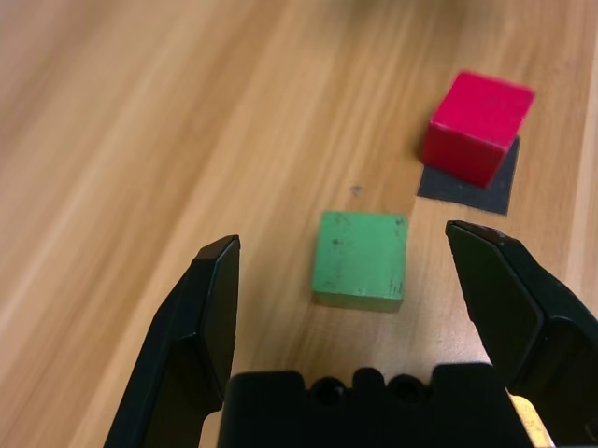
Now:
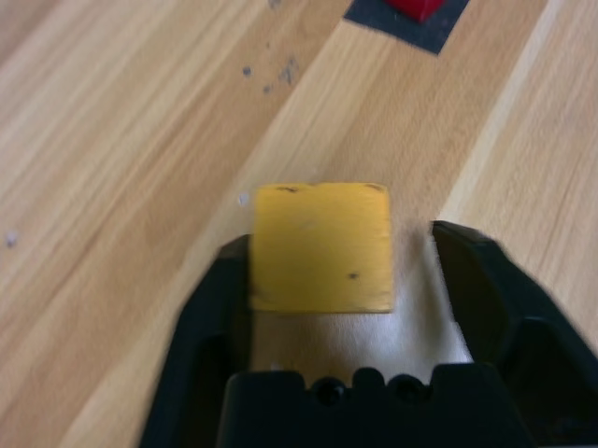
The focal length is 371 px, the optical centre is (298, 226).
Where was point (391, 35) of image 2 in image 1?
[462, 204]
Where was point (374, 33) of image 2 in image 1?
[447, 204]
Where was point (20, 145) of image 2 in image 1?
hidden
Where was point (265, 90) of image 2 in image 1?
hidden
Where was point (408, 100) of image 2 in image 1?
hidden
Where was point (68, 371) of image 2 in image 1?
out of view
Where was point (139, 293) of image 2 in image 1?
out of view
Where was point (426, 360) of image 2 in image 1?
out of view
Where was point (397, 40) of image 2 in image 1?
[468, 208]
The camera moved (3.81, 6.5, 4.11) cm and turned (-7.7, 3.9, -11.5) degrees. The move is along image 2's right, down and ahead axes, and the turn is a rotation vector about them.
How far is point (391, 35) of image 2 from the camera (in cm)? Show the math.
In image 1: (462, 204)
Lens distortion: small
With the camera's turn undone = (462, 204) rotated by (7.7, -3.9, 11.5) degrees = (440, 185)
Parallax in y = 185 − 35 = 150 px
Pixels from centre = 185 − 226 = -41 px
Depth = (focal length × move down − pixels from centre × move ahead) ÷ parallax = (371 × 6.5 − (-41) × 4.11) ÷ 150 = (2411.5 − (-168.51)) ÷ 150 = 2580.01 ÷ 150 = 17.2 cm
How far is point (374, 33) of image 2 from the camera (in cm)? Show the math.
In image 1: (447, 204)
Lens distortion: small
With the camera's turn undone = (447, 204) rotated by (7.7, -3.9, 11.5) degrees = (426, 182)
Parallax in y = 182 − 33 = 149 px
Pixels from centre = 182 − 226 = -44 px
Depth = (focal length × move down − pixels from centre × move ahead) ÷ parallax = (371 × 6.5 − (-44) × 4.11) ÷ 149 = (2411.5 − (-180.84)) ÷ 149 = 2592.34 ÷ 149 = 17.4 cm
